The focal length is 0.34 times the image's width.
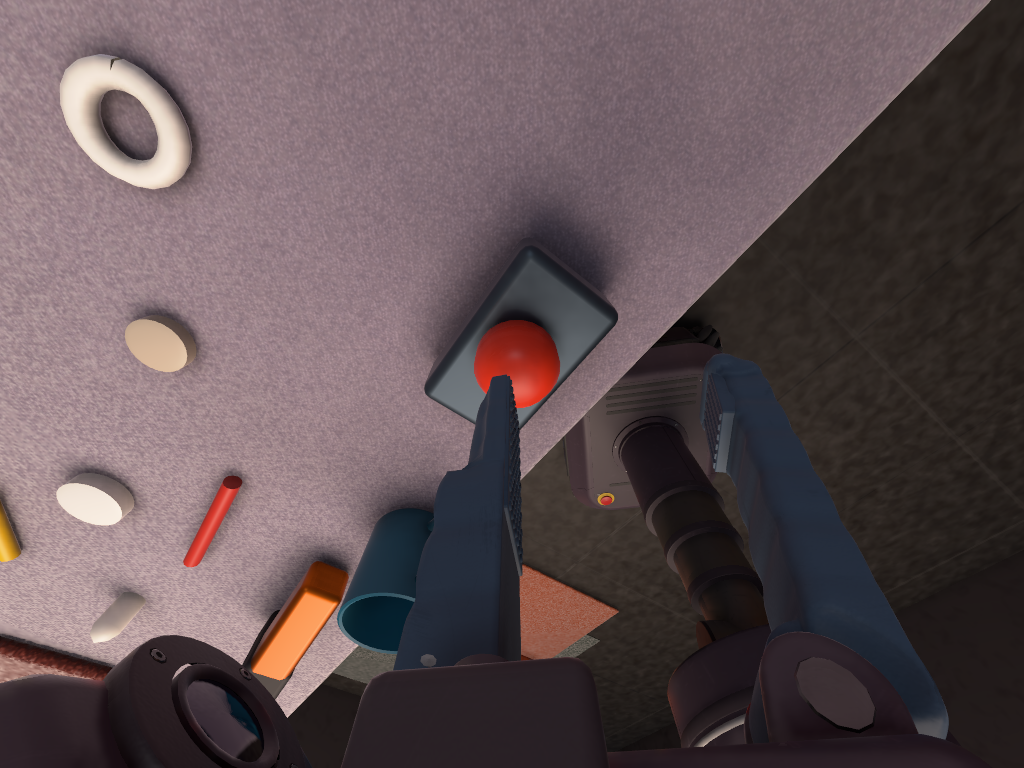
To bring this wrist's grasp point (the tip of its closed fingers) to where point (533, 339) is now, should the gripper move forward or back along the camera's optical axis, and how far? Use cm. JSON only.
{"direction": "forward", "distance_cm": 2.6}

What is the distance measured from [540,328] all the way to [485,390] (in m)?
0.053

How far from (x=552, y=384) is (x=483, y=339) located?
0.172 feet

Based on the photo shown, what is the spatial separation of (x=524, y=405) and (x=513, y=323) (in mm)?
52

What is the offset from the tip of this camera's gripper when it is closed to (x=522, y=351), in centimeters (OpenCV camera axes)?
(0.4, -2.9, 2.1)

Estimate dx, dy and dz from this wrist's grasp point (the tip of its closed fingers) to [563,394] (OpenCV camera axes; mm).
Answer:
(42, -1, 127)

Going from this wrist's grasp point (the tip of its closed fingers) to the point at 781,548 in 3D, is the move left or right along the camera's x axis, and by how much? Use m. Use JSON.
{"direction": "right", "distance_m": 0.066}

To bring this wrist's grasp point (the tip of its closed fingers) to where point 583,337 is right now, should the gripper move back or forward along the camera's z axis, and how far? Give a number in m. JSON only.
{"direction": "forward", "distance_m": 0.049}

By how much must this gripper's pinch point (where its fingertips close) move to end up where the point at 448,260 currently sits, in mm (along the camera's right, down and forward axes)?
(-48, -100, 73)

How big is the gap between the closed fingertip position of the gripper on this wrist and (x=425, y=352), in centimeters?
13.5

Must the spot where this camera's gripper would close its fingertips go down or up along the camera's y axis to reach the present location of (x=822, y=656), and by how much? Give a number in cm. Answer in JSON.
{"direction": "down", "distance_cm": 4.3}

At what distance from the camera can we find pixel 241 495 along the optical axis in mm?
384

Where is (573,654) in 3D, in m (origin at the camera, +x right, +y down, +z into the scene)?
(0.297, 1.307, 1.841)

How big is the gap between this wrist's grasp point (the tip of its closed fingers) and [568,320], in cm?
7.5

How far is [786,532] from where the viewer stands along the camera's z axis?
97 mm

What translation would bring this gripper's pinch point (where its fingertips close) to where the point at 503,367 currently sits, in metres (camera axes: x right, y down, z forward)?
(-0.007, -0.020, 0.021)

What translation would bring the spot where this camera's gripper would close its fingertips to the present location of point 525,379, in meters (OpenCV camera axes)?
(0.006, -0.013, 0.024)

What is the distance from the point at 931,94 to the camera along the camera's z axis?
32.07 inches

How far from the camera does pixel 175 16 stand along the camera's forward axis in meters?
0.213

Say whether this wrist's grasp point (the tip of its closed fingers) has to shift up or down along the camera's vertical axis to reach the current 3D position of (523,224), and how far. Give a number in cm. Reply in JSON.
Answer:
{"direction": "up", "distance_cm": 12.1}
